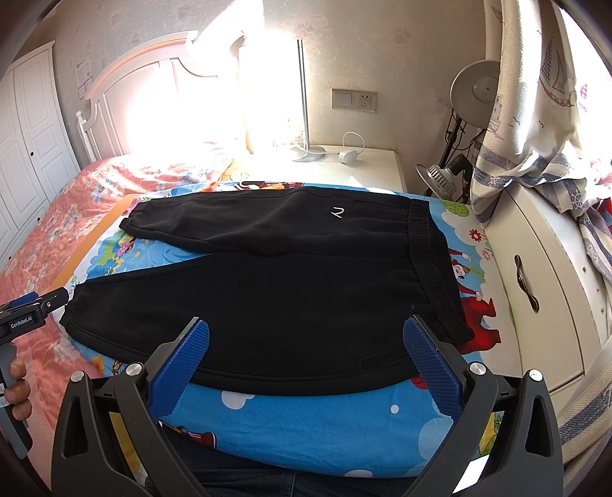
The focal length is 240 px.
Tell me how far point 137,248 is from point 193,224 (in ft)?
0.66

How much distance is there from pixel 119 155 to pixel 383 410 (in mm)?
1812

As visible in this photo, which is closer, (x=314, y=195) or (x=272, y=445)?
(x=272, y=445)

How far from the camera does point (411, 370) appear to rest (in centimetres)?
27.8

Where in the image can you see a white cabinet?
(536, 275)

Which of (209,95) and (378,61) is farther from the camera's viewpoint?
(209,95)

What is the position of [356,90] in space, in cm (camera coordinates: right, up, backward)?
(18.7, 62.6, -73.0)

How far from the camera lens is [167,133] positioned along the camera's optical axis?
0.95 metres

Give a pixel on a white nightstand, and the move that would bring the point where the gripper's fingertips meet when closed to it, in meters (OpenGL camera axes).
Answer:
(363, 164), offset (0.198, 0.349, -0.644)

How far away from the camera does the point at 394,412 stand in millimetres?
245

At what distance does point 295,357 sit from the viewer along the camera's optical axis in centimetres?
30.5

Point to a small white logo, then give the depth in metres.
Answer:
(337, 214), 0.510 metres

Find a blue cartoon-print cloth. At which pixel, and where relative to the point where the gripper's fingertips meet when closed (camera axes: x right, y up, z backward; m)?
[325,421], offset (0.022, -0.179, -0.119)

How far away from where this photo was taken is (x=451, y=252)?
43.1 cm

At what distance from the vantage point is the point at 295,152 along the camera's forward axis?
861 millimetres

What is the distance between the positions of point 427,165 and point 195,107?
42.28 inches

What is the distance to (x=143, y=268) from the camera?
0.44 metres

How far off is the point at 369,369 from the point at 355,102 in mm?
894

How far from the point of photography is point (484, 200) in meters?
0.42

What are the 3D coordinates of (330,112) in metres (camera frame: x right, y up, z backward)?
(0.093, 0.562, -0.820)

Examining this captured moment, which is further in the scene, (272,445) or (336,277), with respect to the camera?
(336,277)
